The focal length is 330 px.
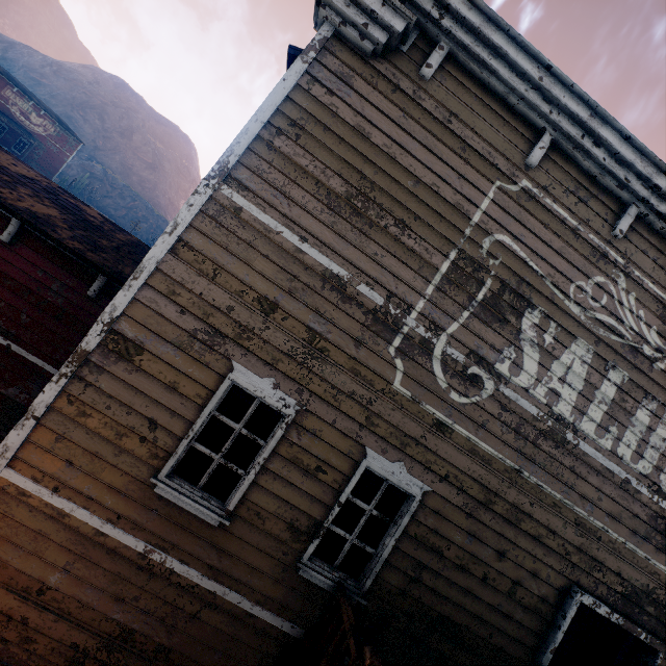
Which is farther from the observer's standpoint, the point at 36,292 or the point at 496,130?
the point at 36,292

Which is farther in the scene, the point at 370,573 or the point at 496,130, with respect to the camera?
the point at 496,130

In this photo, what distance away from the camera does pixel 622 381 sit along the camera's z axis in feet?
16.2

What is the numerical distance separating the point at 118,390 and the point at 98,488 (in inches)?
44.2

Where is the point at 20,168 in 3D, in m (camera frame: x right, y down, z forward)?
(-7.25, -3.83, 7.72)

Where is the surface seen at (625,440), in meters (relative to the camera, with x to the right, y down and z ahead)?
(4.32, 1.59, 4.91)

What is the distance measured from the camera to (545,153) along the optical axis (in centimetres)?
481

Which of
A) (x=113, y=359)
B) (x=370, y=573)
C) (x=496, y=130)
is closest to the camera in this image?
(x=113, y=359)

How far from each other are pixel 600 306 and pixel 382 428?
3.74 metres

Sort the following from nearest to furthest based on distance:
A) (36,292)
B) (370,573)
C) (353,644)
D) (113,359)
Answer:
(353,644) < (113,359) < (370,573) < (36,292)

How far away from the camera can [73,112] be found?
62156 mm

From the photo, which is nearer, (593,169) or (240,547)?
(240,547)

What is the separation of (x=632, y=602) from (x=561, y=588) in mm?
1231

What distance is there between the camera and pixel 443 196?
454cm

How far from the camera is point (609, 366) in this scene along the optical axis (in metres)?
4.91

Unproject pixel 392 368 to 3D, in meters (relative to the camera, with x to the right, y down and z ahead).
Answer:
(0.79, 0.47, 4.38)

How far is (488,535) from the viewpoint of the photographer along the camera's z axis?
4.53 meters

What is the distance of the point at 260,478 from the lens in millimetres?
4070

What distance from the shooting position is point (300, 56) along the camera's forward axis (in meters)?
4.25

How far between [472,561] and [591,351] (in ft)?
11.2

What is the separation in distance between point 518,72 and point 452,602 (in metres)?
7.18

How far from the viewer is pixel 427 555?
14.4ft

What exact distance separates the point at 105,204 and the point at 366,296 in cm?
6608
